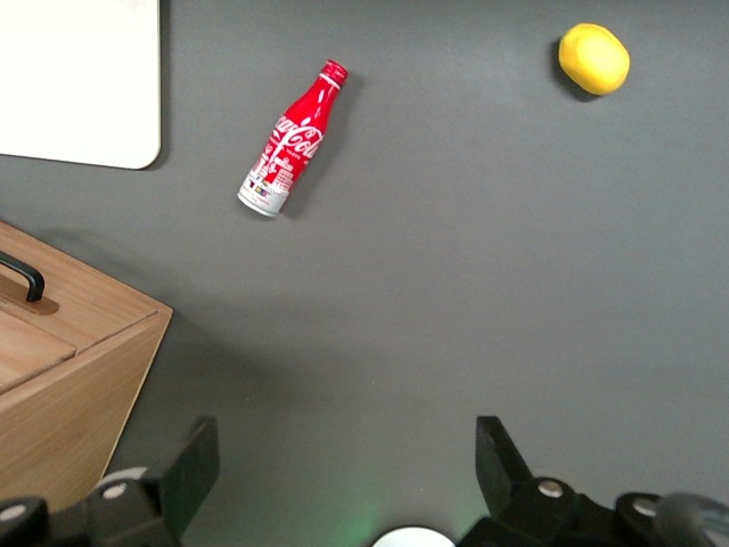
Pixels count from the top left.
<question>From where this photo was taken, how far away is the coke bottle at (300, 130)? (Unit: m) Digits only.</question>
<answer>0.482</answer>
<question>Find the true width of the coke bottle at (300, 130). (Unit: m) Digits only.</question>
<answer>0.052</answer>
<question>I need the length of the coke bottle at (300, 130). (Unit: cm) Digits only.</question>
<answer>18.7</answer>
